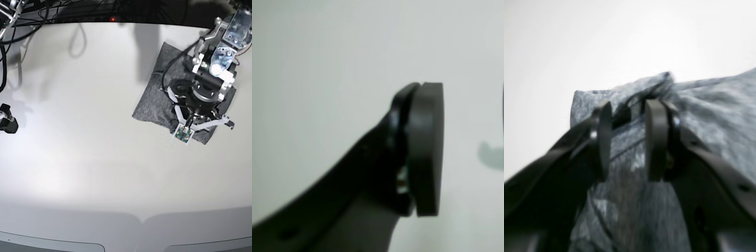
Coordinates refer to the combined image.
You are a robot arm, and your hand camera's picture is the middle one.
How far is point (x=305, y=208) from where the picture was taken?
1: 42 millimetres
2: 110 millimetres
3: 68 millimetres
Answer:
3
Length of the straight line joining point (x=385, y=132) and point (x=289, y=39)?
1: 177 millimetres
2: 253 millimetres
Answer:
2
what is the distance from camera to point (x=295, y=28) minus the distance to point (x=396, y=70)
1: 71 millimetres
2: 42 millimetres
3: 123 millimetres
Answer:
1
